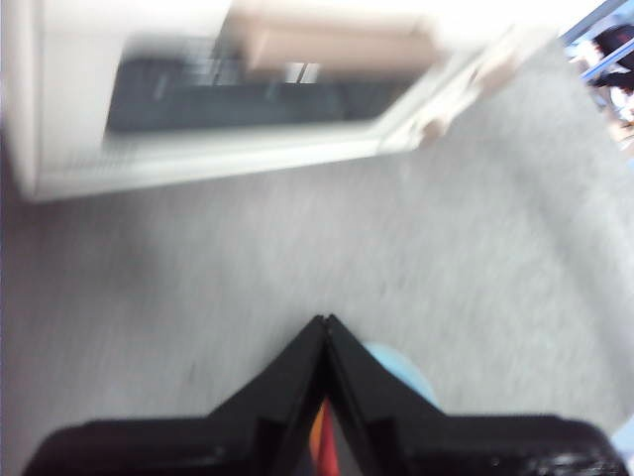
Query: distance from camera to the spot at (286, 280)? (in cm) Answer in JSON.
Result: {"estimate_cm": 38.4}
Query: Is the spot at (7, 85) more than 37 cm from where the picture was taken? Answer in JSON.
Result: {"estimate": false}
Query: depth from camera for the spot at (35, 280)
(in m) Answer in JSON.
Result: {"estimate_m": 0.294}
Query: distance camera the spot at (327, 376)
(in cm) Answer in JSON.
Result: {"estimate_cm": 11.4}
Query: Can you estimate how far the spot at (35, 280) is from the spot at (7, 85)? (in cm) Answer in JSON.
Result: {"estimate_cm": 12.2}
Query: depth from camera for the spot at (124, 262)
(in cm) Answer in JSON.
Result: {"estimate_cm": 32.5}
